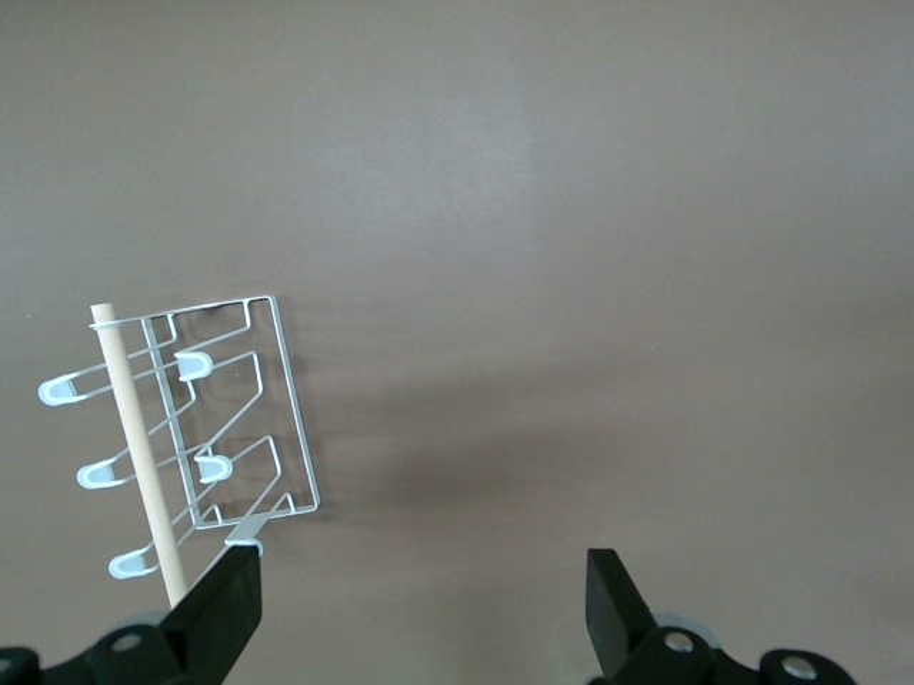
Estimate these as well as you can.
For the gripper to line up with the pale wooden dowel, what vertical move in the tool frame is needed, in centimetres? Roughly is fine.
up 7 cm
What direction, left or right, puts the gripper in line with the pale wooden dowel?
left
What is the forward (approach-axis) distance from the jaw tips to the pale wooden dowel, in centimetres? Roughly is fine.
22 cm
